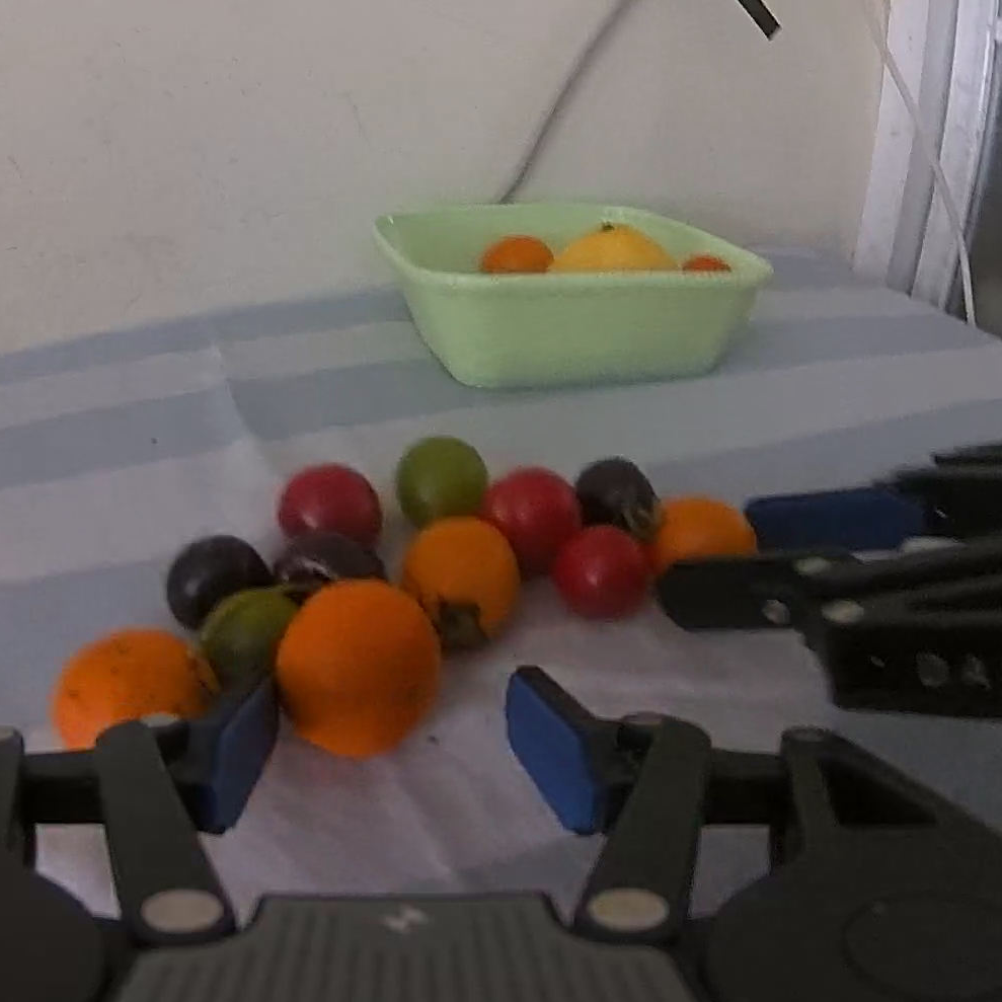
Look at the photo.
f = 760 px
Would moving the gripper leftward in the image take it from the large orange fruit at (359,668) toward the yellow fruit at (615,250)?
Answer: No.
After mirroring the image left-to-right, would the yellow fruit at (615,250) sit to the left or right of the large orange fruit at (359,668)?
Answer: Left.
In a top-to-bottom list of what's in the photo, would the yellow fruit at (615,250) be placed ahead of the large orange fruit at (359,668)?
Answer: Yes.
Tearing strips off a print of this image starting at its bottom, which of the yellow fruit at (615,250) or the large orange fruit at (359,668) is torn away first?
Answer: The large orange fruit.
